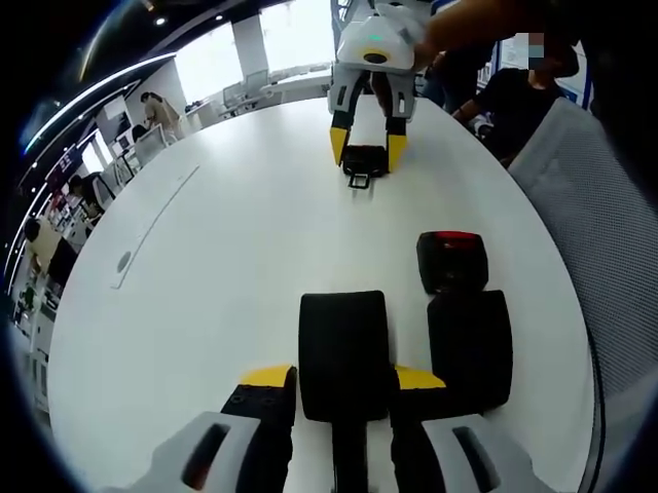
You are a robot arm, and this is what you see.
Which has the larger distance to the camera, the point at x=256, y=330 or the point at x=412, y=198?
The point at x=412, y=198
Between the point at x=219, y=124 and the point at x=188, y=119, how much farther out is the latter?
219.5 centimeters
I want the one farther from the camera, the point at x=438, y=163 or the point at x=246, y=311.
The point at x=438, y=163
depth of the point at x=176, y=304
16.6 centimeters
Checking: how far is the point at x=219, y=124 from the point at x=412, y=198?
74.5 centimeters
